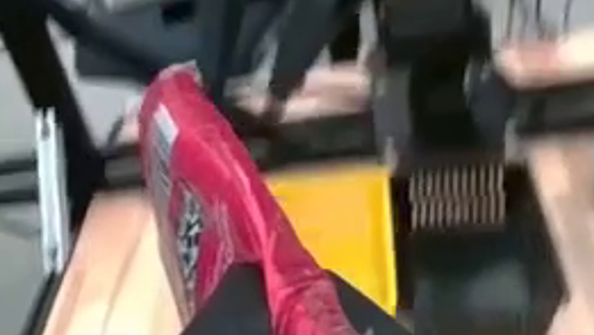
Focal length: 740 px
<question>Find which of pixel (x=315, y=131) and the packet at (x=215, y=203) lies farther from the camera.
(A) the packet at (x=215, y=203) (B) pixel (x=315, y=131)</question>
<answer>(B)</answer>
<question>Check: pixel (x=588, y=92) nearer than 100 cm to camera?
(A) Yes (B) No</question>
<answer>(A)</answer>
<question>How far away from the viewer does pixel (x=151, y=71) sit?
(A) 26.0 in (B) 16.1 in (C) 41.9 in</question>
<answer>(A)</answer>
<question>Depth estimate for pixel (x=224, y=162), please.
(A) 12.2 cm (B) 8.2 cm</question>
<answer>(A)</answer>
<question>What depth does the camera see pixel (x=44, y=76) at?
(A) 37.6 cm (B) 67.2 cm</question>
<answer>(B)</answer>
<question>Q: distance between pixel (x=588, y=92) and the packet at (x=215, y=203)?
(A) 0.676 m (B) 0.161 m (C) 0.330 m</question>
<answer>(A)</answer>
